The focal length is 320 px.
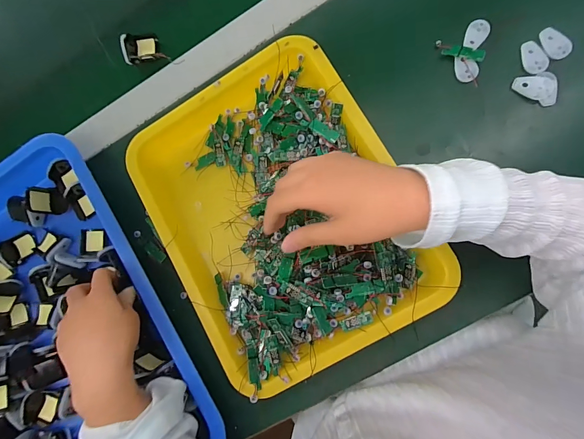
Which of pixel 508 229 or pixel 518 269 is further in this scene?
pixel 518 269

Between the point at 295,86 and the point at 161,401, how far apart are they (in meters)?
0.349

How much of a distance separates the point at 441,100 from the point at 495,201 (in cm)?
19.3

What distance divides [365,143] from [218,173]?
6.90 inches

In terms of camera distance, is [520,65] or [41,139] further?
[41,139]

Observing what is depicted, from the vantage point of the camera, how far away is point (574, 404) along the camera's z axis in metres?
0.198

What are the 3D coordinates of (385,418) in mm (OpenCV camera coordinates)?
(86, 183, 294)

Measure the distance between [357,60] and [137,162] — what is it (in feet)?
1.007

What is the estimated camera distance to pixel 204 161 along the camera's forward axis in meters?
0.392

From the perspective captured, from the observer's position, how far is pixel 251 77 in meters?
0.371

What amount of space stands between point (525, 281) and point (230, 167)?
341mm

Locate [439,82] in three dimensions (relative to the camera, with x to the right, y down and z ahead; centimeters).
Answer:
(16.5, -15.4, 35.7)

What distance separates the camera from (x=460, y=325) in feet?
1.078

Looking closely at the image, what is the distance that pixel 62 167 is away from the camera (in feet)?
1.397

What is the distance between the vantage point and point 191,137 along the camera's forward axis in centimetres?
38.9

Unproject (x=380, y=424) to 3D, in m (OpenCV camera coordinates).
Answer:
(0.079, 0.184, 0.287)

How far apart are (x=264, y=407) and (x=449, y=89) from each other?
1.388 feet

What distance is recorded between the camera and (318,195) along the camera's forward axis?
22.2 cm

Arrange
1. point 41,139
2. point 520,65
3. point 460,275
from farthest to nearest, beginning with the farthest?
point 41,139 → point 520,65 → point 460,275

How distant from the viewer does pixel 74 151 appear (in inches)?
15.08

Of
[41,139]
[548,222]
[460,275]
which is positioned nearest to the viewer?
[548,222]

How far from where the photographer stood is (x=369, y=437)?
27.5 cm

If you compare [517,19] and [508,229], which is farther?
[517,19]
